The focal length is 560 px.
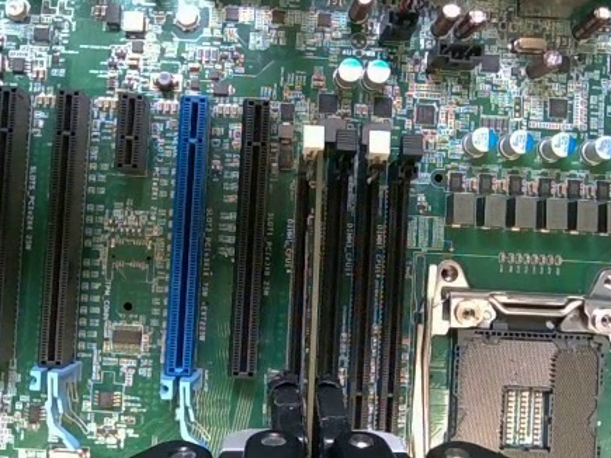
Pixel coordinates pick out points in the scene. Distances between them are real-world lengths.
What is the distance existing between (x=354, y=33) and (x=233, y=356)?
11.7 centimetres

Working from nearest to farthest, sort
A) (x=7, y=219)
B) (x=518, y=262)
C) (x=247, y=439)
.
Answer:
(x=247, y=439)
(x=7, y=219)
(x=518, y=262)

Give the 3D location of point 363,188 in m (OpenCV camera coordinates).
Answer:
(0.019, -0.013, 0.187)

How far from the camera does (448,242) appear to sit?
0.19 metres

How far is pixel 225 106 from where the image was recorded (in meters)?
0.19

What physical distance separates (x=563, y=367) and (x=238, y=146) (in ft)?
0.43

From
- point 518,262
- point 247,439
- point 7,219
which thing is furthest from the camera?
point 518,262

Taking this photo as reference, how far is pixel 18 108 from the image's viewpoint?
0.17 meters

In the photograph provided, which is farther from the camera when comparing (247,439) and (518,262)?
(518,262)

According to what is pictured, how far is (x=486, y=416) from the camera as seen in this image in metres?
0.19

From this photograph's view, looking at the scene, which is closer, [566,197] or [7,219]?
[7,219]

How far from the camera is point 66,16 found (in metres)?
0.18

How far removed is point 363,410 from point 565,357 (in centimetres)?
7.1

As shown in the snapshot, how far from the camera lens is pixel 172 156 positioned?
0.18 metres

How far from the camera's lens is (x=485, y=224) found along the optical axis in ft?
0.62

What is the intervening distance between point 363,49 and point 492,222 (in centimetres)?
7.3

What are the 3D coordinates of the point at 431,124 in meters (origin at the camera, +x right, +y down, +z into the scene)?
(0.043, -0.036, 0.193)

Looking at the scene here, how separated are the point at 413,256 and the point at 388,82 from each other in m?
0.06

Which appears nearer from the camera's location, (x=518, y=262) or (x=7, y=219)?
(x=7, y=219)

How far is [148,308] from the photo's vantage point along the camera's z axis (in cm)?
18.2

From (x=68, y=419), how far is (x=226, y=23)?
14.5 centimetres

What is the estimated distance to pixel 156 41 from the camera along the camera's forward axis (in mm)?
187

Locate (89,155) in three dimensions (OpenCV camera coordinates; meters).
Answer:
(-0.073, -0.025, 0.183)
